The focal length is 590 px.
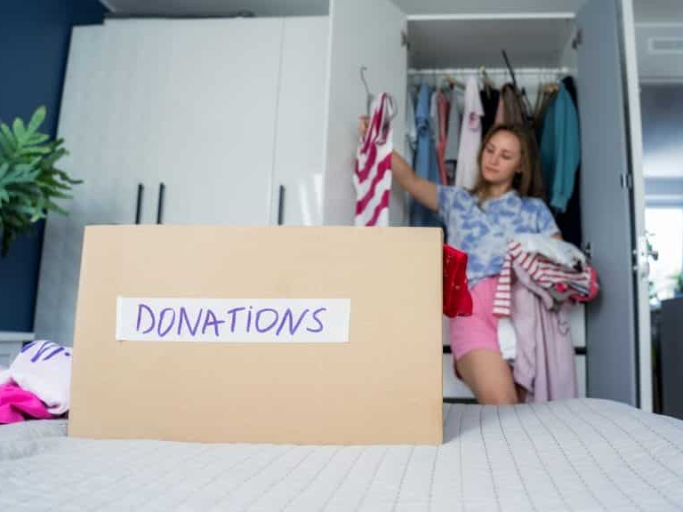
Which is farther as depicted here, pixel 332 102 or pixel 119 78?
pixel 119 78

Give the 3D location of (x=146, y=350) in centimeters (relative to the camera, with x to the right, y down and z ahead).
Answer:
(-23, 11, 68)

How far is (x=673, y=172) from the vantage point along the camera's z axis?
611 cm

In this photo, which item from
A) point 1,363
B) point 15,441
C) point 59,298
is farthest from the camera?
point 59,298

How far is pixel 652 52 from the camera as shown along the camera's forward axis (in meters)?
2.97

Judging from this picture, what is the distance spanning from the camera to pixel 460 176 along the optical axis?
2.54 meters

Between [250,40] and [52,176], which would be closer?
[52,176]

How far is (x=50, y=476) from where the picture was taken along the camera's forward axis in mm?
491

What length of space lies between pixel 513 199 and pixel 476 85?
2.28ft

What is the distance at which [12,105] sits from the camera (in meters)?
2.43

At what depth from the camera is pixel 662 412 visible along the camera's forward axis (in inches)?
119

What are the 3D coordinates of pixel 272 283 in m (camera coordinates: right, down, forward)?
(-0.08, 0.03, 0.68)

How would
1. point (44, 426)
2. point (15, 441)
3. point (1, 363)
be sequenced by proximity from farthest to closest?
point (1, 363) → point (44, 426) → point (15, 441)

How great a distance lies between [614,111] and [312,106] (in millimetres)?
1217

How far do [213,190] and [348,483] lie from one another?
86.4 inches

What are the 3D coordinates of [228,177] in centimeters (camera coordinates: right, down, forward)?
(-50, -34, 256)

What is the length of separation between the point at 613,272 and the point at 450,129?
1.01m

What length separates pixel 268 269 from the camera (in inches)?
26.8

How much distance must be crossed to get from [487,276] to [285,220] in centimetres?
92

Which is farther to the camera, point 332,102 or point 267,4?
point 267,4

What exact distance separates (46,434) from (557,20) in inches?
107

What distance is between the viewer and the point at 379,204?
2.18 meters

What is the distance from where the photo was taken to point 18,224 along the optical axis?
2.06 m
